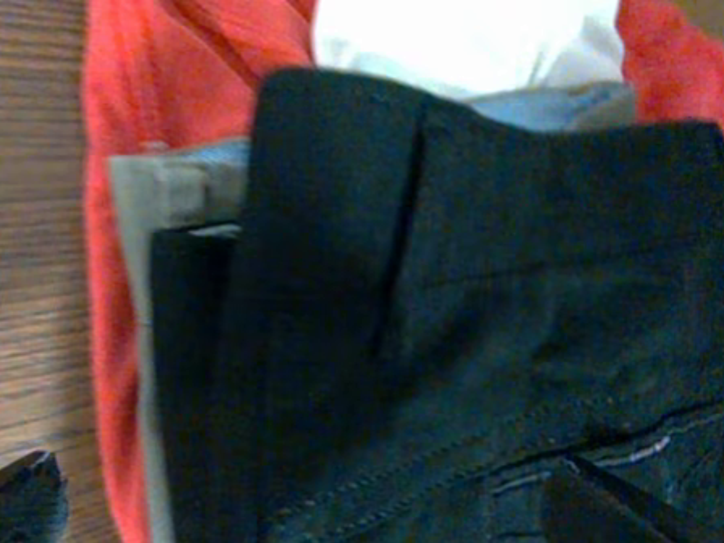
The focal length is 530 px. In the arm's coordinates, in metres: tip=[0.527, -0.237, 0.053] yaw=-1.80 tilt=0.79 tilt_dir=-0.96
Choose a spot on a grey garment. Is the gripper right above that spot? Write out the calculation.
Grey garment: pixel (176, 188)
Where the gripper would land: (250, 462)
Gap right in the picture ≈ -0.015 m
Gap up in the picture ≈ 0.060 m
Picture right, in the arm's axes = (cos(yaw), sin(yaw)) = (cos(-1.80), sin(-1.80)) = (-0.227, -0.974)
Picture up, in the arm's axes = (-sin(yaw), cos(yaw)) = (0.974, -0.227)
Move = gap right × picture right + gap up × picture up = -0.015 × (-0.227, -0.974) + 0.060 × (0.974, -0.227) = (0.062, 0.001) m
Target = tip + move = (0.527, -0.237) + (0.062, 0.001) = (0.589, -0.236) m
Length of the move = √(0.062² + 0.001²) = 0.062 m
Lined up (within 0.02 m)? 0.062 ≥ 0.02, so no
